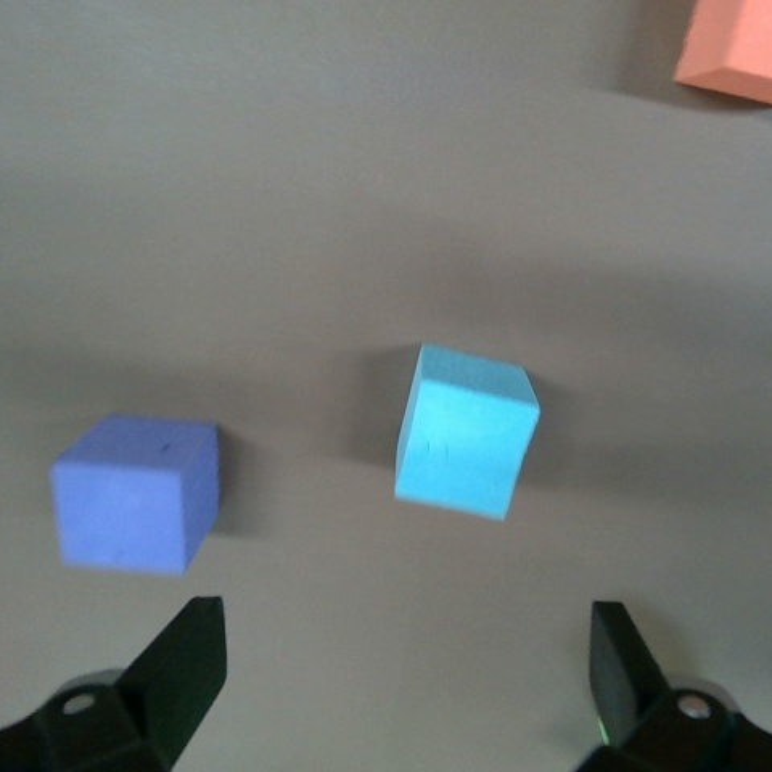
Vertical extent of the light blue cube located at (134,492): 6 cm.
